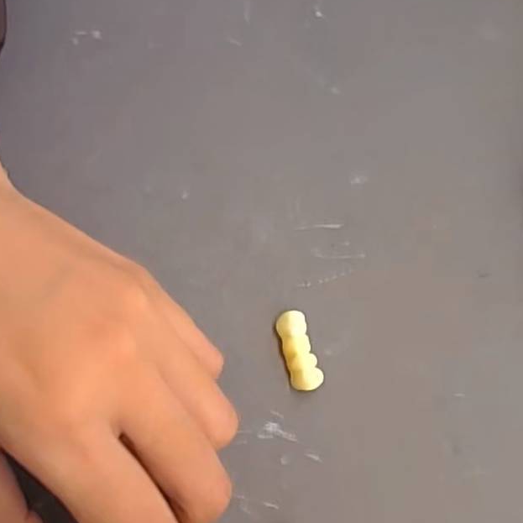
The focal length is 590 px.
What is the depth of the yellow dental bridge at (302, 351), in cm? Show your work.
Edge pixels: (285, 311), (310, 392)
Real size ≈ 3.1 cm
Size in pixels = √((310 − 285)² + (392 − 311)²) = 85 px
Depth = focal length × real size / size in pixels = 590 × 3.1 / 85 = 21.5 cm
